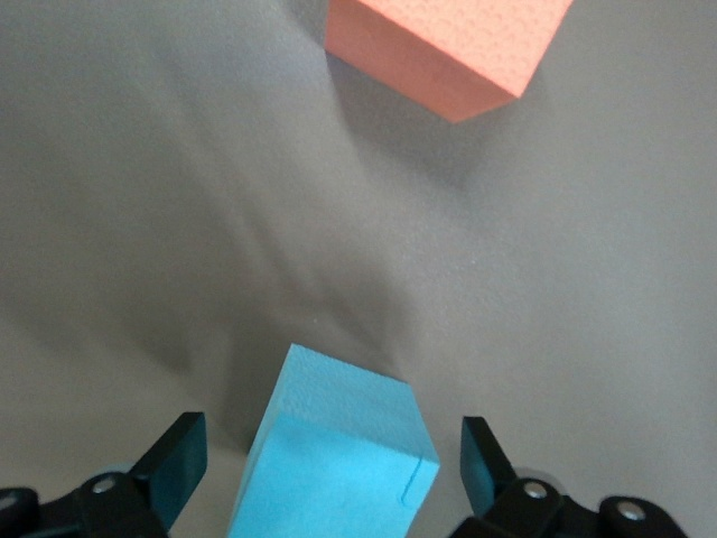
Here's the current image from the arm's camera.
Measured from the camera, point (207, 213) is 17.6 centimeters away.
The distance from the camera to point (354, 138) is 17.4 centimeters.
The real-world distance between point (206, 200) and point (465, 295) is approximately 11.7 centimeters.
Judging by eye, point (46, 478) is 19.4 centimeters from the camera.
The estimated depth of point (651, 89) from the camera is 18.0 centimeters.
Straight-line distance, point (46, 478) to point (29, 50): 17.8 centimeters.
